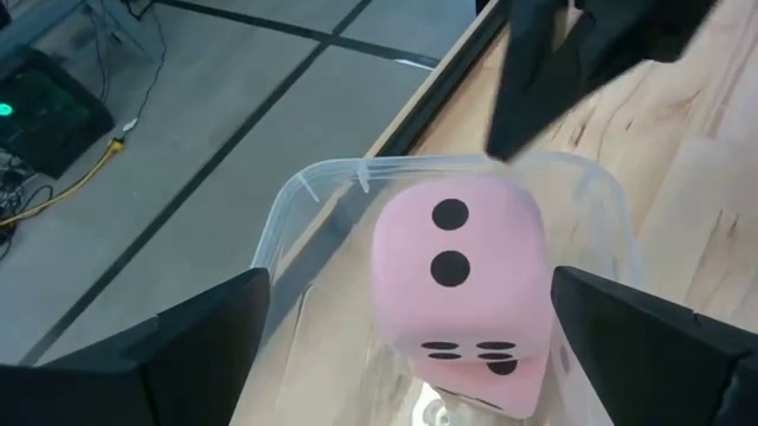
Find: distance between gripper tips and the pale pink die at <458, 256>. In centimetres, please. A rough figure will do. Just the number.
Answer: 6
